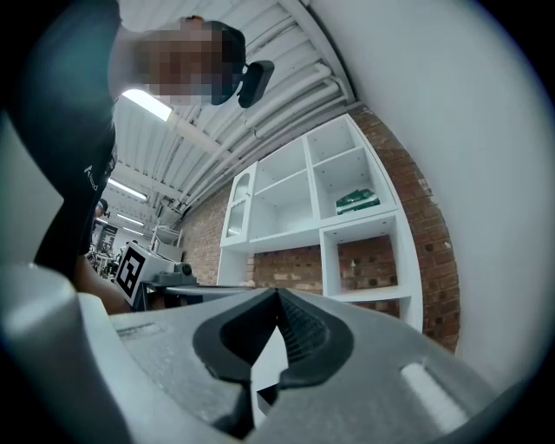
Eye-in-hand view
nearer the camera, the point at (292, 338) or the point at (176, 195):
point at (292, 338)
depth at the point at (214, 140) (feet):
6.0
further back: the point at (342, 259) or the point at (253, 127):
point at (253, 127)
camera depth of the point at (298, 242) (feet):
2.3
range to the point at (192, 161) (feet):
7.2
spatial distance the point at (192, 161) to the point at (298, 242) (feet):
8.8
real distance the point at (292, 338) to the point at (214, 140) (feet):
8.1
